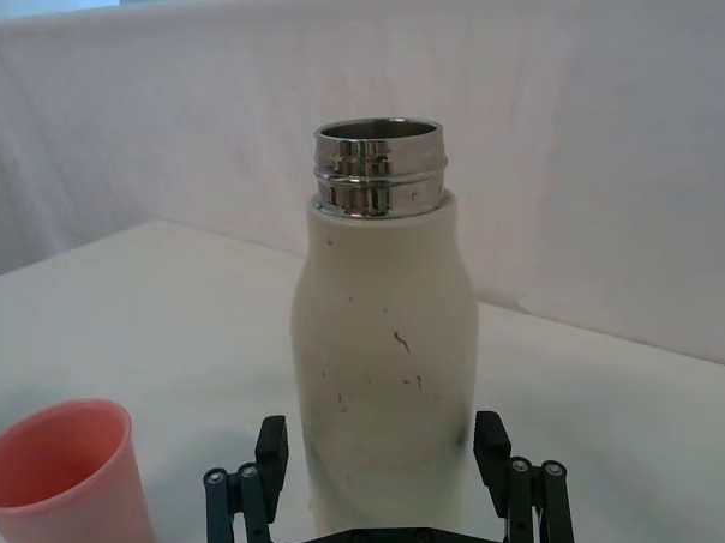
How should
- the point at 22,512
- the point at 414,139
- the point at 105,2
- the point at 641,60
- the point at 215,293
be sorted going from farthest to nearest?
1. the point at 105,2
2. the point at 215,293
3. the point at 641,60
4. the point at 22,512
5. the point at 414,139

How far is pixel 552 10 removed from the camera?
1.140 feet

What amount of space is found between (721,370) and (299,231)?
44.9 cm

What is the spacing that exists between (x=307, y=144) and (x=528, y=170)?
0.243m

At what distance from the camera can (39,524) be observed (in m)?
0.197

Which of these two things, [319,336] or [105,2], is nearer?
[319,336]

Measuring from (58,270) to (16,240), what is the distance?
45.0 cm

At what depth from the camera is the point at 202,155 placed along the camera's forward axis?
2.058 ft

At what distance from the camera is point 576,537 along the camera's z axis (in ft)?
0.841

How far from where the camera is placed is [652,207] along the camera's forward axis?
0.364 meters

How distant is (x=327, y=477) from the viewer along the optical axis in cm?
17.4

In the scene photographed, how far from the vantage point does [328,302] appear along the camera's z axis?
0.143 m

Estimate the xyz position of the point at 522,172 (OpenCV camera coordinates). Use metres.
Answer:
(0.138, -0.086, 0.408)

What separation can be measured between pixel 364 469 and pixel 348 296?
0.062m

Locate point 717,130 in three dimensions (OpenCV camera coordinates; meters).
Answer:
(0.244, -0.097, 0.322)

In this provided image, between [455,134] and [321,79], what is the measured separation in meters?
0.154

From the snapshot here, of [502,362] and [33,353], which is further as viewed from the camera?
[33,353]

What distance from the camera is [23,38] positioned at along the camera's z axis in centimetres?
72.1

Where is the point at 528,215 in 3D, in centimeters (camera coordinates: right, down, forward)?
(14.8, -5.0, 42.2)

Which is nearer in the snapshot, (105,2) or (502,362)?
(502,362)

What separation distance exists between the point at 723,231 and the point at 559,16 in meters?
0.199

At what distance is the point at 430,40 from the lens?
0.406 m

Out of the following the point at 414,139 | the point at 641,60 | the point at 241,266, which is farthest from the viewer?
the point at 241,266
